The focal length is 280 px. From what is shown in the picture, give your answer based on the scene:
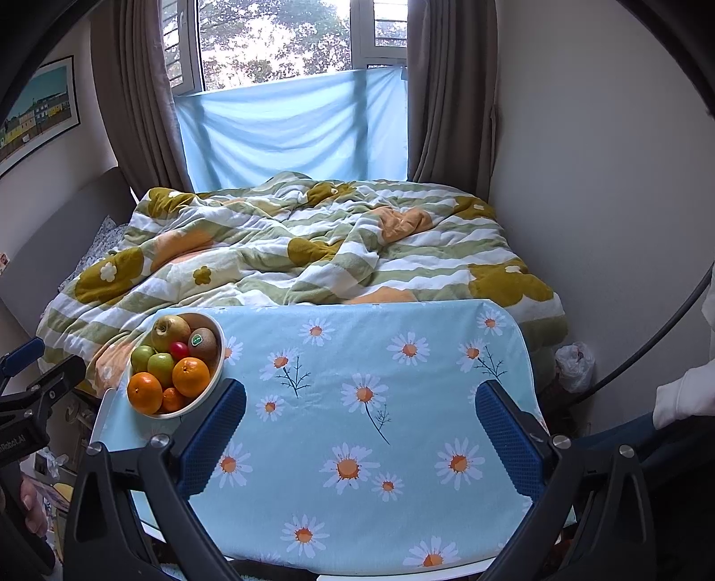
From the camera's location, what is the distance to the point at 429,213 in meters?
0.969

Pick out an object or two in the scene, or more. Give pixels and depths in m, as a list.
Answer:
- yellow-brown apple [170,332]: 0.355 m
- table [380,491]: 0.263 m
- plastic bag [574,364]: 0.622 m
- kiwi [202,343]: 0.364 m
- striped floral quilt [291,250]: 0.817 m
- cream bowl [219,357]: 0.374 m

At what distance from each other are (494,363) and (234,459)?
391 millimetres

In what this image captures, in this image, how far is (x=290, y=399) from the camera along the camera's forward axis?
350 millimetres

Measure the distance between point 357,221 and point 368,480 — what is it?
0.779 meters

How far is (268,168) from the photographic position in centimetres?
140.1

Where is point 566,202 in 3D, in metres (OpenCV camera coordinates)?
(0.703, -0.348, 0.677)

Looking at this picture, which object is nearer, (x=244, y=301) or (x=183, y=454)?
(x=183, y=454)

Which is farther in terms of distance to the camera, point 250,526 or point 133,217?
point 133,217

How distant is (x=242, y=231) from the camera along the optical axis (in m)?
0.939

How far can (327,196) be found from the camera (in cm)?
114.5

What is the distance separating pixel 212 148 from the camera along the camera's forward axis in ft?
4.142

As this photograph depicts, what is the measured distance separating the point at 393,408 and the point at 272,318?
24.8cm

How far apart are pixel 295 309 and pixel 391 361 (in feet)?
0.621

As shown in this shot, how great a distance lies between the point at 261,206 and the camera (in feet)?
3.388

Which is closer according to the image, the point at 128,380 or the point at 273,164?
the point at 128,380

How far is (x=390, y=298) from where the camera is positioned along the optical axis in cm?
67.8

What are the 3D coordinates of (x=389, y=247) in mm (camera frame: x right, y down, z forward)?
(106, -194, 903)
